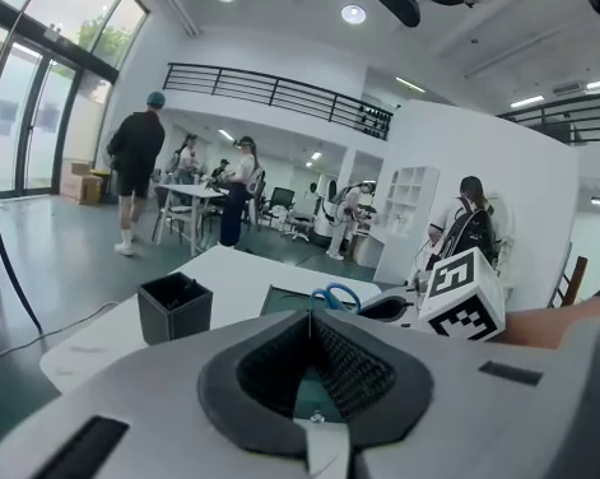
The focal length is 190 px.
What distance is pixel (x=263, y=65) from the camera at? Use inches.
around 145.7 in
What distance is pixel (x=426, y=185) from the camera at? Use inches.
around 97.0 in
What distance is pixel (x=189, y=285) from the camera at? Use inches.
around 12.6 in
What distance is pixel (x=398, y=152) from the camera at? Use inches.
around 146.5 in
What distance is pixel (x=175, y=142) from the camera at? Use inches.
around 205.5 in
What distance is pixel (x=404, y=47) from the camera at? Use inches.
around 135.8 in
